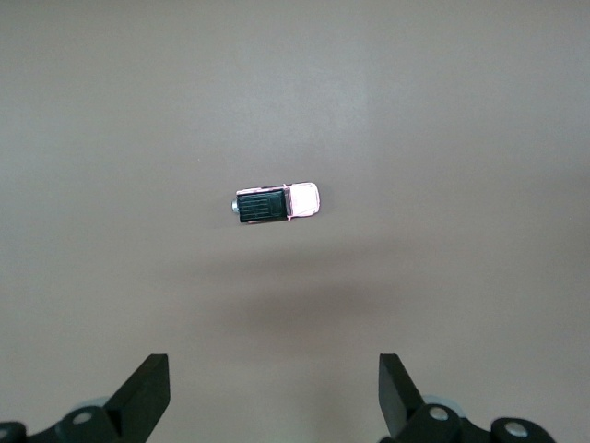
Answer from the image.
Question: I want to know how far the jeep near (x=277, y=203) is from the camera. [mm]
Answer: The jeep near (x=277, y=203) sits about 530 millimetres away.

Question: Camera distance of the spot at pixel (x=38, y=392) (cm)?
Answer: Its depth is about 63 centimetres.

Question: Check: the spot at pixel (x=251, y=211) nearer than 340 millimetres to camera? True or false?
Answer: false

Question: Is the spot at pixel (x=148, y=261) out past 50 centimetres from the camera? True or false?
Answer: true

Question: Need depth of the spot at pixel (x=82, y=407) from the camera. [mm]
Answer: Roughly 109 millimetres from the viewpoint.

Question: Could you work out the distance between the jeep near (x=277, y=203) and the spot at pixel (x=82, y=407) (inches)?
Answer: roughly 17 inches

